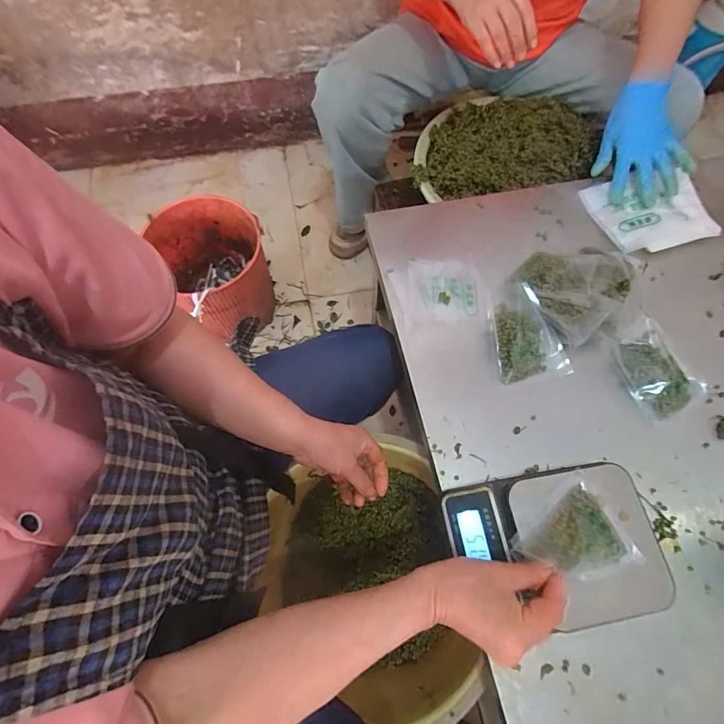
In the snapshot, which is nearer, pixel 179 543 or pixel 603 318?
pixel 179 543

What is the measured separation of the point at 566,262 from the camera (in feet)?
1.824

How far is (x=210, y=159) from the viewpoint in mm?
1385

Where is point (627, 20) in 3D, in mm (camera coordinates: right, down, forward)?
(857, -1102, 1302)

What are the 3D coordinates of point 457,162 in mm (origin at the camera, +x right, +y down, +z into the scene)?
(184, -386, 779)

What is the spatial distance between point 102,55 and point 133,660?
4.638 feet

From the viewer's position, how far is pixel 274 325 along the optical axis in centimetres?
109.3

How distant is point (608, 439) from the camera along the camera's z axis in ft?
1.726

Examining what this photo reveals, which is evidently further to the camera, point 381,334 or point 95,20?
point 95,20

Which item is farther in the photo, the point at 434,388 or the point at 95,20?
the point at 95,20

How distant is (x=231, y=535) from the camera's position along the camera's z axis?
393 mm

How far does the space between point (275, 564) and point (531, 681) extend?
0.412 meters

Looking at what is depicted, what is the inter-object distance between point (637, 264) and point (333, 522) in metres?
0.623

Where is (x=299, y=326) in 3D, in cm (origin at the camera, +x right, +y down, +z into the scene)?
(-17.1, -9.6, 110.0)

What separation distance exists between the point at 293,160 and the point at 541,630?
4.626 feet

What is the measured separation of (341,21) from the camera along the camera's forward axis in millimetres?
1128

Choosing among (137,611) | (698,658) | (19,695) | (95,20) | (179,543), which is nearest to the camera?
(19,695)

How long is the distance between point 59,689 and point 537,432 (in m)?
0.502

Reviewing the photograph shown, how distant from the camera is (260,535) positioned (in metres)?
0.457

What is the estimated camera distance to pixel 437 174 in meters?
0.790

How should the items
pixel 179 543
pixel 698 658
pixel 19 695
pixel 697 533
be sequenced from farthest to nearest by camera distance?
pixel 697 533
pixel 698 658
pixel 179 543
pixel 19 695

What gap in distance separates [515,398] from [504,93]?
799 millimetres

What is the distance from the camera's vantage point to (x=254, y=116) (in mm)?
1306
